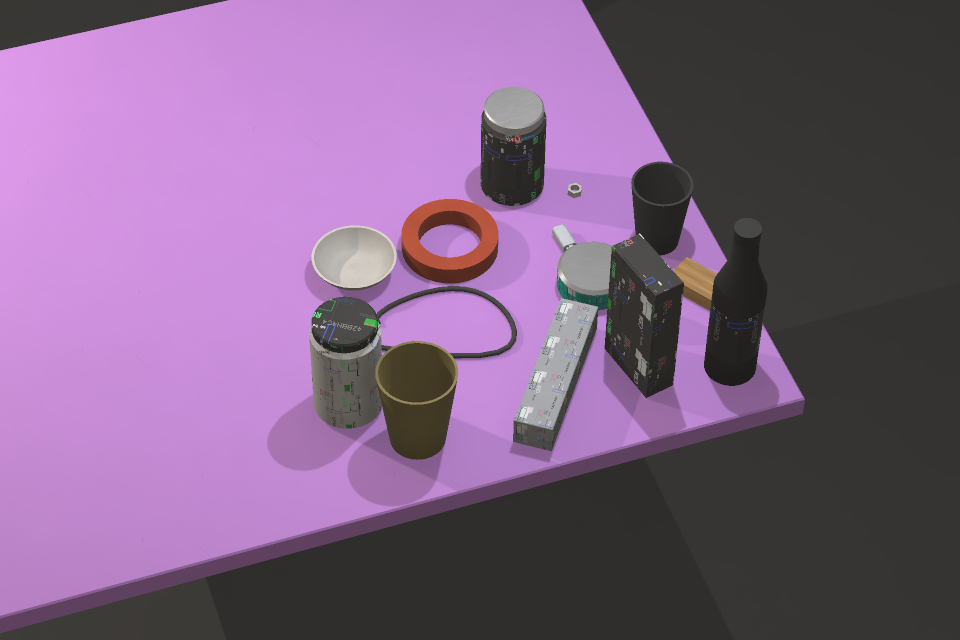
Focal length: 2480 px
Operator: What depth would a depth sensor at the camera report for the cup at <417, 396>?
Robot: Relative to the camera, the cup at <417, 396> sits at a depth of 2.77 m.
Operator: What depth does the camera see the box at <555, 374> at?
Robot: From the lens, the box at <555, 374> is about 2.78 m away.
Operator: camera to the bottle at <737, 310> distance pls
Robot: The bottle at <737, 310> appears at a camera distance of 2.73 m.
Operator: Distance from camera to the bowl at <354, 257>: does it exceed 1 m? Yes or no?
Robot: Yes.
Operator: Could you work out the distance between the bowl at <354, 257> and pixel <512, 334>?
Robot: The Euclidean distance from the bowl at <354, 257> to pixel <512, 334> measures 0.22 m.
